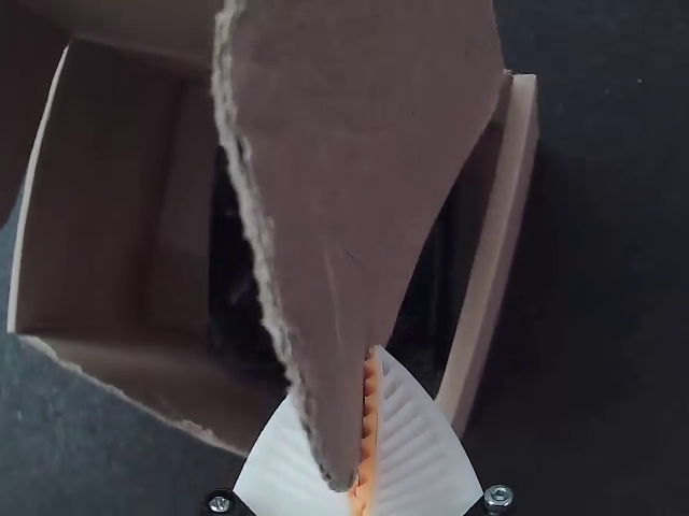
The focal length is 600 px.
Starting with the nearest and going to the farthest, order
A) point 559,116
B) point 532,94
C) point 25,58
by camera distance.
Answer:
point 532,94 < point 25,58 < point 559,116

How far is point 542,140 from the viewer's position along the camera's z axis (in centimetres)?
22.7

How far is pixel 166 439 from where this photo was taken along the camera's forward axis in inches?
11.14

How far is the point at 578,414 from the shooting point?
0.221m

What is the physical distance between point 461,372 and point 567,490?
11.8 cm

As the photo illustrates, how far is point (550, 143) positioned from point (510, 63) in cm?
3.9

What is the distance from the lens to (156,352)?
22.9cm

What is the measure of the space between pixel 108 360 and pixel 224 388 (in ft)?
0.148

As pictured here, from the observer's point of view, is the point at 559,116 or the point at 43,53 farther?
the point at 559,116

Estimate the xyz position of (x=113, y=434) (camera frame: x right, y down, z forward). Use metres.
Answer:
(-0.133, 0.092, 0.295)

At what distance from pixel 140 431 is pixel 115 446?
0.95 inches

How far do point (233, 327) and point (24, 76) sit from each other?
128 millimetres

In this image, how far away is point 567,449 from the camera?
0.222 meters

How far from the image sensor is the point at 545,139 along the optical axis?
22.6 centimetres

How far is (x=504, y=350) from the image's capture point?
9.12 inches

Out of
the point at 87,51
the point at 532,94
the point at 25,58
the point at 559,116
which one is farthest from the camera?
the point at 559,116

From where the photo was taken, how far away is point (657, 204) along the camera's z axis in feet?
0.693

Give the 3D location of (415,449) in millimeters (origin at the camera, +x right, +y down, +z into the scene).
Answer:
(13, 36, 114)

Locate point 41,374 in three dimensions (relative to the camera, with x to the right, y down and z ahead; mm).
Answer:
(-193, 65, 315)

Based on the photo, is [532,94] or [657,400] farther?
[657,400]

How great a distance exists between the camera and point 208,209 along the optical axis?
0.869 ft

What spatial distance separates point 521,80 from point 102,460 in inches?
11.52

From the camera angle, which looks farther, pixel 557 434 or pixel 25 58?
pixel 557 434
